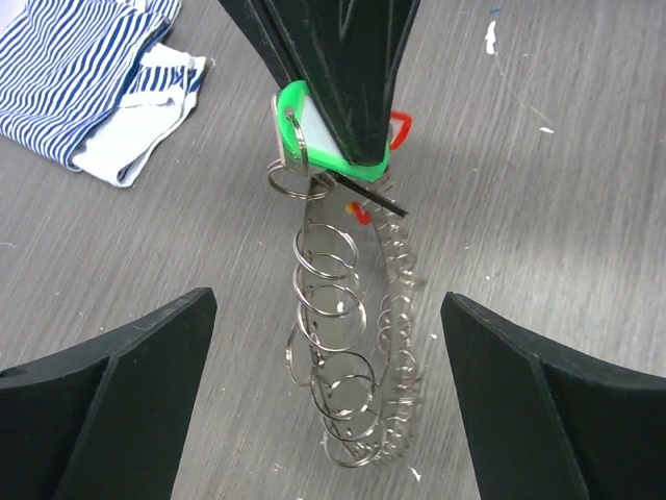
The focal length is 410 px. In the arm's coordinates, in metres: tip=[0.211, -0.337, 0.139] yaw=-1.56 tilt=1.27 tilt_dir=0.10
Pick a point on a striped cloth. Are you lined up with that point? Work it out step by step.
Striped cloth: at (77, 63)
Going straight down, the gripper lands at: (385, 347)
Error right in the picture: about -0.303 m
Error up in the picture: about 0.296 m
Picture right, in the arm's axes = (cos(yaw), sin(yaw)) = (cos(-1.56), sin(-1.56)) = (0.011, -1.000)
Picture up, in the arm's axes = (-sin(yaw), cos(yaw)) = (1.000, 0.011)
Move = error right * picture right + error up * picture up = -0.303 * (0.011, -1.000) + 0.296 * (1.000, 0.011) = (0.293, 0.306) m
New position = tip + move = (0.211, -0.337) + (0.293, 0.306) = (0.504, -0.031) m
Length of the move = sqrt(0.293^2 + 0.306^2) = 0.424 m
Lined up (within 0.02 m)? 0.424 >= 0.02, so no
